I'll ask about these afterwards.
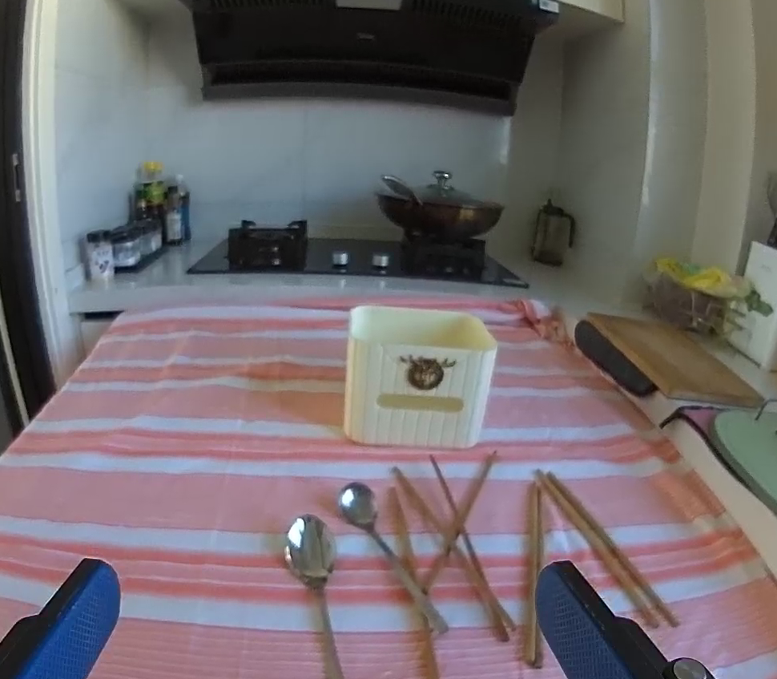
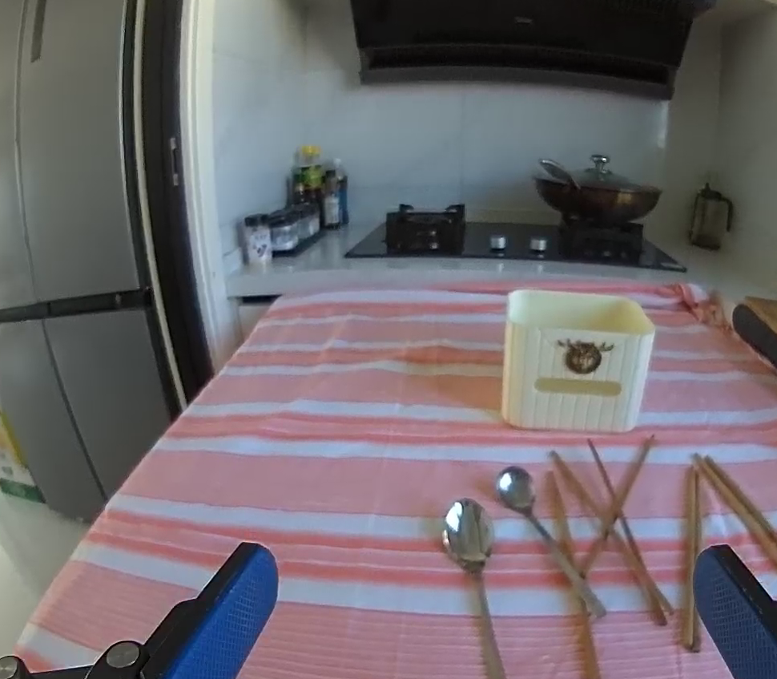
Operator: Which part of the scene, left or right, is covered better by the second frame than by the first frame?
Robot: left
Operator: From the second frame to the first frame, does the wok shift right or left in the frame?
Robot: left
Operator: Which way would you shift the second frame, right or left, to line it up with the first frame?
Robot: left
